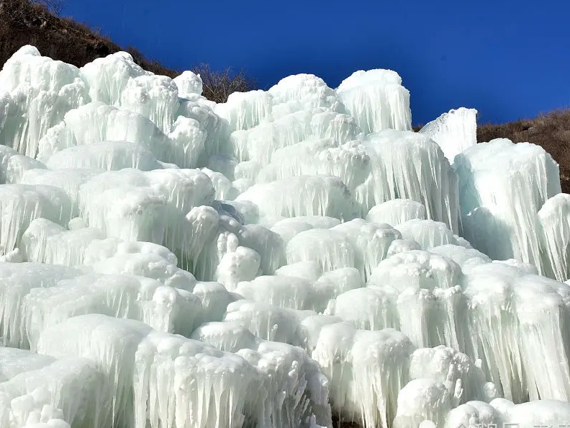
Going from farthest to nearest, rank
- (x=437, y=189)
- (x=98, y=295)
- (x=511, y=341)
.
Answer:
(x=437, y=189), (x=511, y=341), (x=98, y=295)

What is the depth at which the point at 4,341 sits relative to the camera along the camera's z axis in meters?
5.35

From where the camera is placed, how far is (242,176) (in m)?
10.1

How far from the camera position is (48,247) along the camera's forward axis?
6583 millimetres

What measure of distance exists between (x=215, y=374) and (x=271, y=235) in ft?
10.3

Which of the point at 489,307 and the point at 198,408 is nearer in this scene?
the point at 198,408

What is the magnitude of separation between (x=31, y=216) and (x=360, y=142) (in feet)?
17.1

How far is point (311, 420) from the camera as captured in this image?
222 inches

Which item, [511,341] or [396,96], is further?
[396,96]

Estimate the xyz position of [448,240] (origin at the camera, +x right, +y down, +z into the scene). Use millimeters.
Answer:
(2135, 342, 8807)

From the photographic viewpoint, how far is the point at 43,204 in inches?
274

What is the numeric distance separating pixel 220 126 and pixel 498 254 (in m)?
4.84

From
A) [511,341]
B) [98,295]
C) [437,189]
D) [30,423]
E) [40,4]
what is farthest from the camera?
[40,4]

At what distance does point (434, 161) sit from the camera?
33.6ft

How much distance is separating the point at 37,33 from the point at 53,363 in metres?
16.5

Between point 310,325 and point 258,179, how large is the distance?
399 cm

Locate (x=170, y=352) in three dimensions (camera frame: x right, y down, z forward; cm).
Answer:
(-83, 100, 487)

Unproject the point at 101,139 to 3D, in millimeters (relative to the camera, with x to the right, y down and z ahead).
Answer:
(-2487, -1011, 9096)

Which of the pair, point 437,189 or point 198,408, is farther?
point 437,189

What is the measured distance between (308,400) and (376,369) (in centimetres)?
74

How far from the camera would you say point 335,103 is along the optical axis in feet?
37.9

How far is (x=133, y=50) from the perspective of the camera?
2340 centimetres

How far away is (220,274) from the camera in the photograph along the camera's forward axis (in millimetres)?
7120
